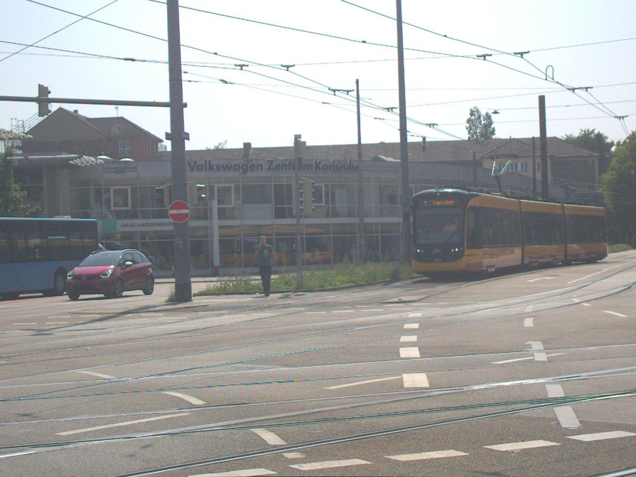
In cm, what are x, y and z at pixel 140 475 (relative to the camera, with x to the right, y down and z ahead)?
(-116, 154, 891)

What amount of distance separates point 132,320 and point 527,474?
65.5 ft

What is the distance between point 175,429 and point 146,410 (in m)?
1.38

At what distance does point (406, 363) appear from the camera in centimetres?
1654

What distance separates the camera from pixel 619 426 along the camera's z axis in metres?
10.4

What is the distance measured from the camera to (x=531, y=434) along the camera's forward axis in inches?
395

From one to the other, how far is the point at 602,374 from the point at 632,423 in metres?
3.99

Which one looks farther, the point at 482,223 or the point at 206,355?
the point at 482,223

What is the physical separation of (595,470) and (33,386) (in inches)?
309

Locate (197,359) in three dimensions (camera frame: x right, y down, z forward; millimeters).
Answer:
(-1568, 1574, 17751)

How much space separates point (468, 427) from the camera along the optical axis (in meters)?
10.5

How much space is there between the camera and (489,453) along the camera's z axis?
30.6 ft

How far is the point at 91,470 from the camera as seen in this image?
8996 millimetres

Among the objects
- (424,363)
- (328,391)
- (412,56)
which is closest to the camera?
(328,391)

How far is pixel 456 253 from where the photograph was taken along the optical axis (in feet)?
164

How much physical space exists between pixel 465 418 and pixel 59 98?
28.5m

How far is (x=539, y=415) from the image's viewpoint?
1129 cm

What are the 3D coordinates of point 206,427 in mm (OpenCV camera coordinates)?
(-908, 1531, 11078)

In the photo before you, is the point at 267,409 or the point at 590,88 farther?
the point at 590,88

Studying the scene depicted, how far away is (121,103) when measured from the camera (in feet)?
122

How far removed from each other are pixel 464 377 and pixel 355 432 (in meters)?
4.16

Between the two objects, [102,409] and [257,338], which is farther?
[257,338]

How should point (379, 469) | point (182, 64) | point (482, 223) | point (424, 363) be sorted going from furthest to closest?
point (482, 223), point (182, 64), point (424, 363), point (379, 469)
